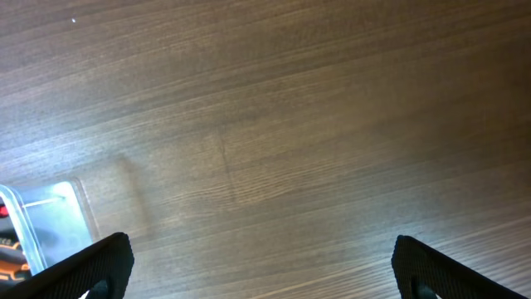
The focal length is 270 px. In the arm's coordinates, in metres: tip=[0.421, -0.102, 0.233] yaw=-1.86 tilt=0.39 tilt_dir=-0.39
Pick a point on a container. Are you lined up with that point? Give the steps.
Container: at (46, 215)
Going straight down, the gripper lands at: (256, 167)
Gap right in the image ≈ -0.268 m
Gap up in the image ≈ -0.061 m
Image right, in the arm's axes = (cos(yaw), sin(yaw)) = (cos(-1.86), sin(-1.86)) = (-0.285, -0.958)
Image up, in the arm's axes = (-sin(yaw), cos(yaw)) = (0.958, -0.285)
Move = gap right × image right + gap up × image up = -0.268 × (-0.285, -0.958) + (-0.061) × (0.958, -0.285) = (0.018, 0.274) m
New position = tip + move = (0.421, -0.102) + (0.018, 0.274) = (0.439, 0.172) m
Length of the move = √(0.018² + 0.274²) = 0.275 m
Lined up (within 0.02 m)? 0.275 ≥ 0.02, so no
